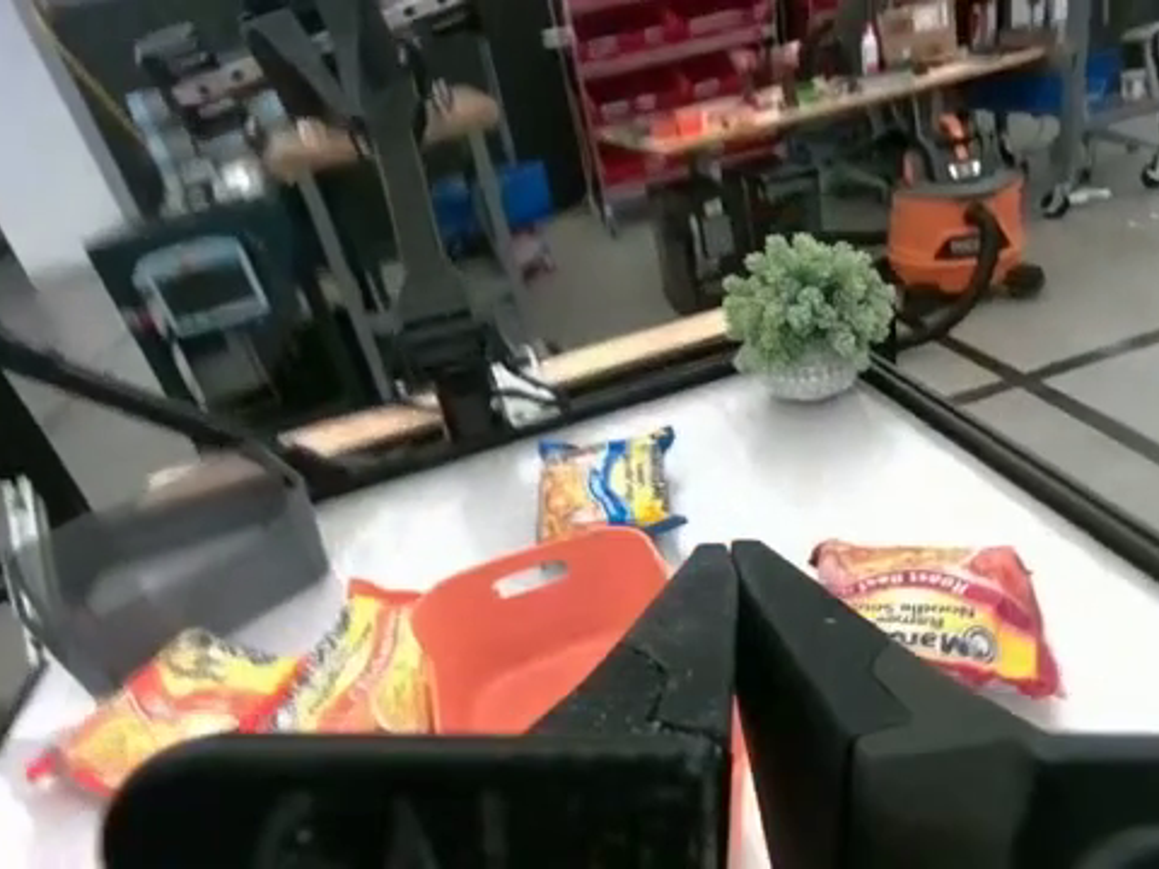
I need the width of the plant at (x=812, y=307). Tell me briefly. The physical width of the plant at (x=812, y=307) comes out to 13.8 cm.
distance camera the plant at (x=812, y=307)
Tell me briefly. From the lens, the plant at (x=812, y=307) is about 62.2 cm away.
